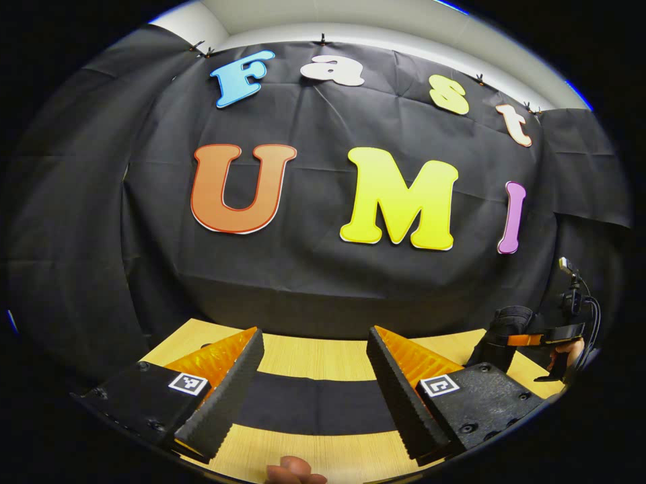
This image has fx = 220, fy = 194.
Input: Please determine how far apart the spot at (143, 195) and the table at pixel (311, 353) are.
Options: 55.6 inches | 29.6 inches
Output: 29.6 inches
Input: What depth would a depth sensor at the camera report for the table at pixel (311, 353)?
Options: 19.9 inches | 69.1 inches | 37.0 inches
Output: 19.9 inches
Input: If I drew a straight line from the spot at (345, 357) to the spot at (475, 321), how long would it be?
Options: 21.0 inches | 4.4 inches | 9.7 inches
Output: 21.0 inches
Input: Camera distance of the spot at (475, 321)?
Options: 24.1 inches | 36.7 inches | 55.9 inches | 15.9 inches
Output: 24.1 inches
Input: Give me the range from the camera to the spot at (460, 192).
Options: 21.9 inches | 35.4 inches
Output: 21.9 inches
